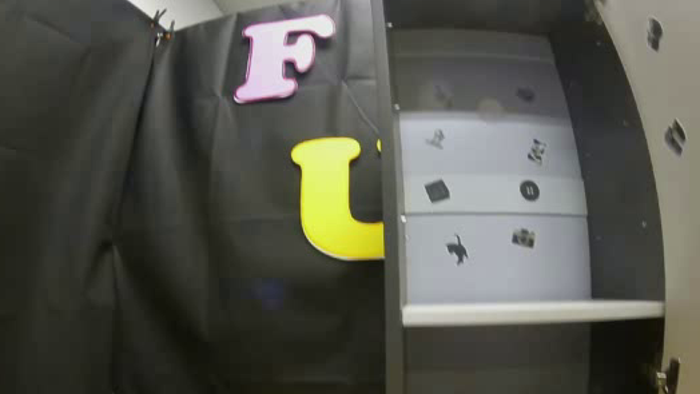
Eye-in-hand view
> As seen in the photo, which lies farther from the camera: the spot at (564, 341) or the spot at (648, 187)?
spot at (564, 341)
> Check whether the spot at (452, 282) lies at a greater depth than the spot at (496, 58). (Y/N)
N
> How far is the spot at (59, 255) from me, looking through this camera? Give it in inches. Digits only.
34.1
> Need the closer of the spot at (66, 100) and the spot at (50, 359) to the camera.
spot at (50, 359)
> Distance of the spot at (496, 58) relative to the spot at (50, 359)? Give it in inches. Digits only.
48.5
